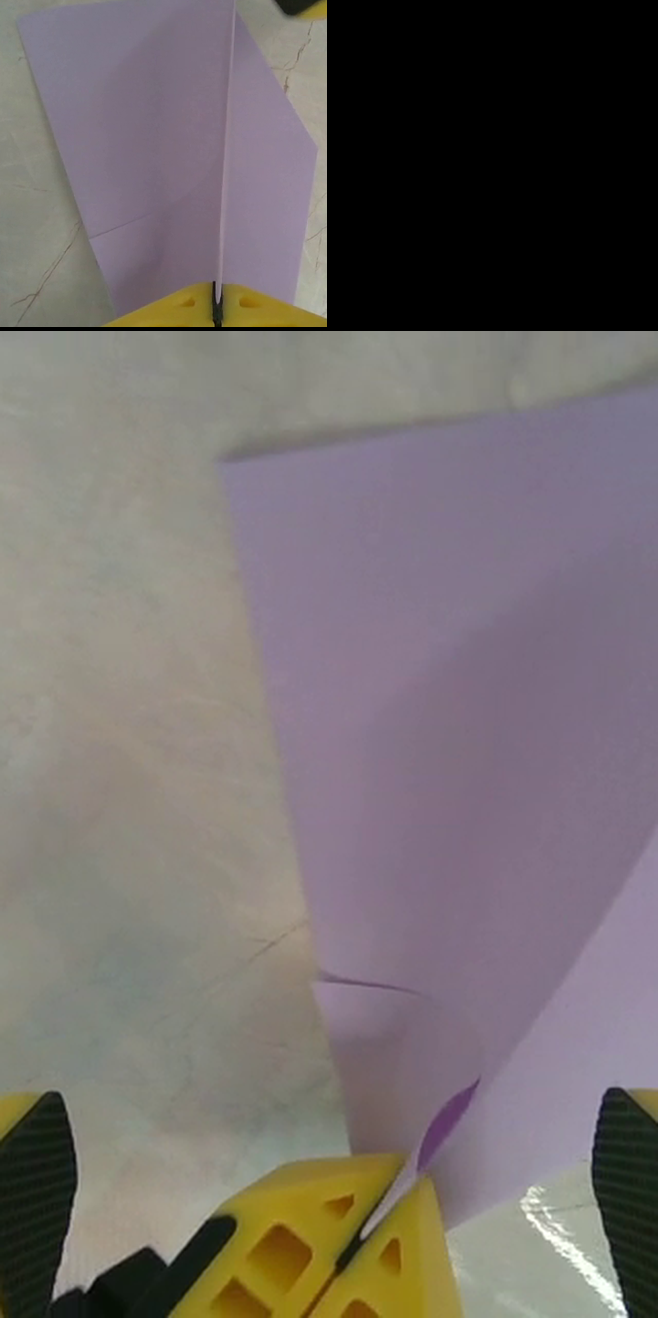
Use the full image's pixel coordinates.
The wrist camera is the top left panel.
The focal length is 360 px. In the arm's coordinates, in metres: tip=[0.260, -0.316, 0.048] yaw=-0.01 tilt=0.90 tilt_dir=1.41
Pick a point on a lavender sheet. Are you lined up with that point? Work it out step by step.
Lavender sheet: pixel (166, 140)
Going straight down, the gripper lands at: (201, 311)
Gap right in the image ≈ -0.015 m
Gap up in the image ≈ 0.062 m
Image right, in the arm's axes = (cos(yaw), sin(yaw)) = (cos(-0.01), sin(-0.01)) = (1.000, -0.010)
Image up, in the arm's axes = (-sin(yaw), cos(yaw)) = (0.010, 1.000)
Move = gap right × image right + gap up × image up = -0.015 × (1.000, -0.010) + 0.062 × (0.010, 1.000) = (-0.014, 0.062) m
New position = tip + move = (0.260, -0.316) + (-0.014, 0.062) = (0.246, -0.254) m
Length of the move = √((-0.014)² + 0.062²) = 0.064 m
Lined up (within 0.02 m)? 0.064 ≥ 0.02, so no
